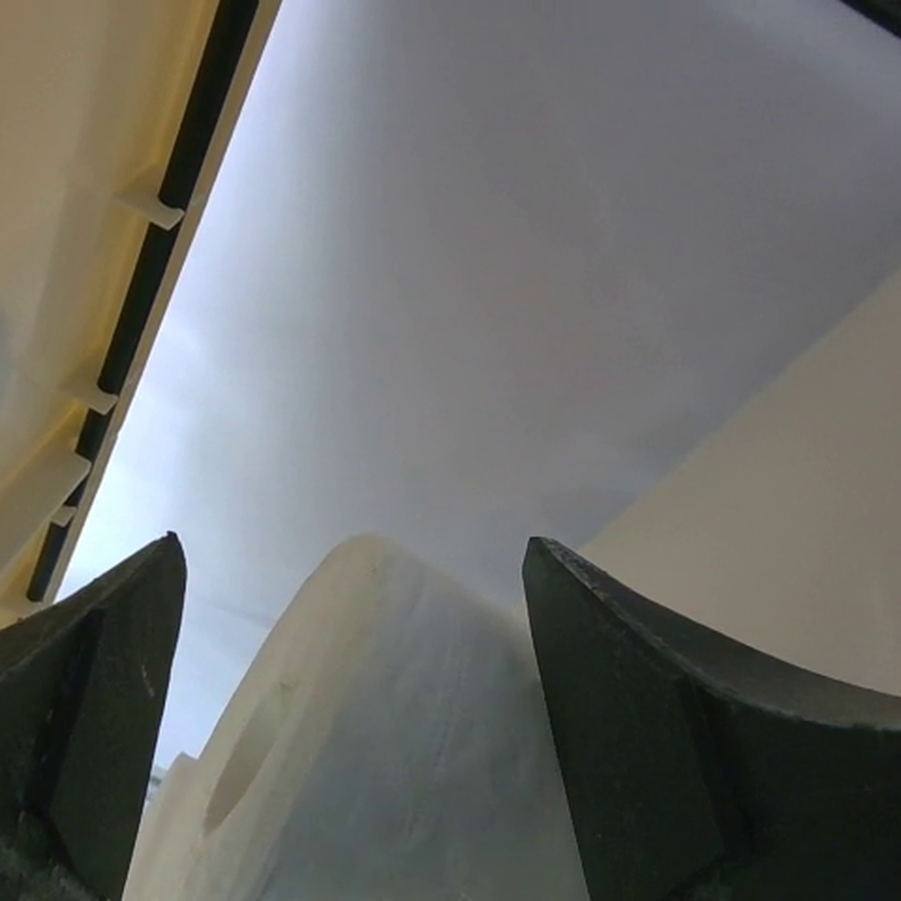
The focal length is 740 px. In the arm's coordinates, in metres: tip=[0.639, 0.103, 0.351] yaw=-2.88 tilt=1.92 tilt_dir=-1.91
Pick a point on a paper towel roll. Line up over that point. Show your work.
Paper towel roll: at (378, 761)
Spot straight below the gripper: (354, 554)
Gap right in the picture: about -0.021 m (measured in the arm's xy plane; from this camera angle, the point appears right of the landing spot)
Gap up in the picture: about -0.029 m
Picture right, in the arm's axes = (cos(yaw), sin(yaw)) = (cos(-2.88), sin(-2.88)) = (-0.966, -0.259)
Picture up, in the arm's axes = (-sin(yaw), cos(yaw)) = (0.259, -0.966)
Move = gap right * picture right + gap up * picture up = -0.021 * (-0.966, -0.259) + (-0.029) * (0.259, -0.966) = (0.013, 0.033) m
New position = tip + move = (0.639, 0.103) + (0.013, 0.033) = (0.652, 0.136) m
Length of the move = sqrt(0.013^2 + 0.033^2) = 0.035 m
Lined up before the move (within 0.02 m)? 0.035 >= 0.02, so no
